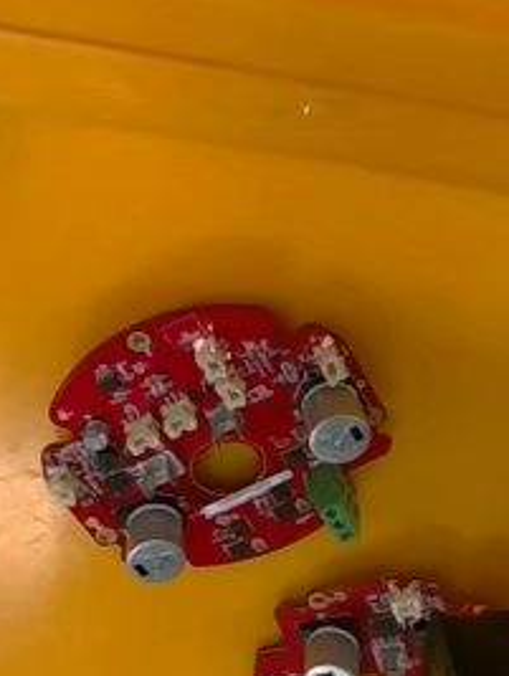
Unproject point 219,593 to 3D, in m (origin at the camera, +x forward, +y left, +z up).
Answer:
(0.318, 0.011, -0.076)

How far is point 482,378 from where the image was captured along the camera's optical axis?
286mm

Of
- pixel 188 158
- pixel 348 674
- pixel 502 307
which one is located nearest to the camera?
pixel 188 158

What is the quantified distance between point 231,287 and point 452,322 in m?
0.061

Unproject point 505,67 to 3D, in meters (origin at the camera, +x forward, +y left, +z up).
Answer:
(0.180, -0.046, 0.050)

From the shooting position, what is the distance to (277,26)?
0.573ft

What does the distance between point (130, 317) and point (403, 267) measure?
75 millimetres

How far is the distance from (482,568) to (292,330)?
0.102 m

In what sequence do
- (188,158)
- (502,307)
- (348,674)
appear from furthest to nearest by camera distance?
1. (348,674)
2. (502,307)
3. (188,158)

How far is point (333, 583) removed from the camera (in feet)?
1.043

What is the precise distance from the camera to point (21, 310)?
0.883 feet

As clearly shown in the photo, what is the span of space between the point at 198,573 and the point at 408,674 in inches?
2.79

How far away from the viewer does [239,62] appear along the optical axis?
178 mm

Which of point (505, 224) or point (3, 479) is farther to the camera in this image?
point (3, 479)

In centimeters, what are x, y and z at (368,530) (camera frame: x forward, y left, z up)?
(30.9, -3.3, -5.6)

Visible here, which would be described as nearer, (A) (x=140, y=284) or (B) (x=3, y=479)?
(A) (x=140, y=284)

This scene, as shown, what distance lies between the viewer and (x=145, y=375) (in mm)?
265

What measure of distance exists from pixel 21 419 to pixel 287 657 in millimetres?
112

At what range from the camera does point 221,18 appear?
174 millimetres

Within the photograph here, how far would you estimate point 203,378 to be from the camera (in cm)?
26.5

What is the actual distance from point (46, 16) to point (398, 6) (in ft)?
0.222

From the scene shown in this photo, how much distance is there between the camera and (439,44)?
17.8 centimetres

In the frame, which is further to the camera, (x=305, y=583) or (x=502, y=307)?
(x=305, y=583)
